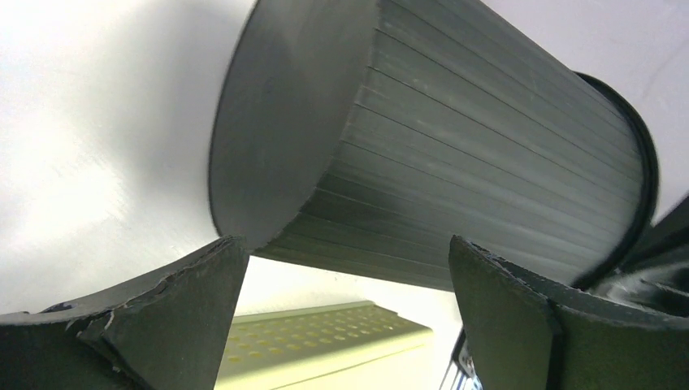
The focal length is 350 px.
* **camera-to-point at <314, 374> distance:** 22.8 cm
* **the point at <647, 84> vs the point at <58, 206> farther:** the point at <647, 84>
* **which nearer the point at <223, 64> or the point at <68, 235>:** the point at <68, 235>
